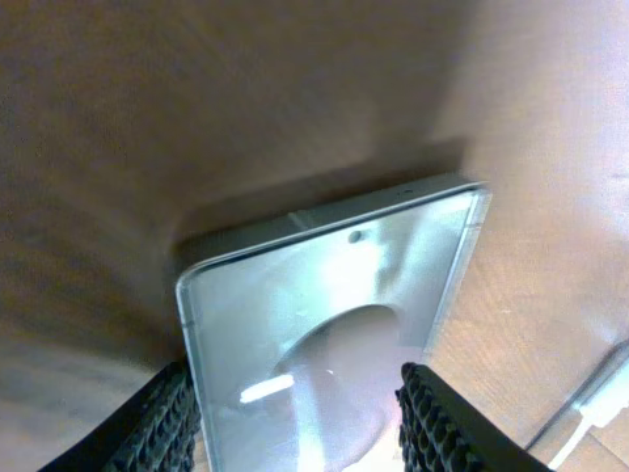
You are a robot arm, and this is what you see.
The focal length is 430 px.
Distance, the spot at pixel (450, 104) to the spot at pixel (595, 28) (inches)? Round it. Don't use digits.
two inches

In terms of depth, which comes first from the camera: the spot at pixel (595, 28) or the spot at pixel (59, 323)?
the spot at pixel (59, 323)

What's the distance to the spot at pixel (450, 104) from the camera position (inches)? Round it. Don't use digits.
four inches

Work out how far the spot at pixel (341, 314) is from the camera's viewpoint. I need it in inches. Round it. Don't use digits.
four inches

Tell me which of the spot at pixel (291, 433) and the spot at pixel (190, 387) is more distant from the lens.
the spot at pixel (291, 433)

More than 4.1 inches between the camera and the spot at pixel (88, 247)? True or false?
false

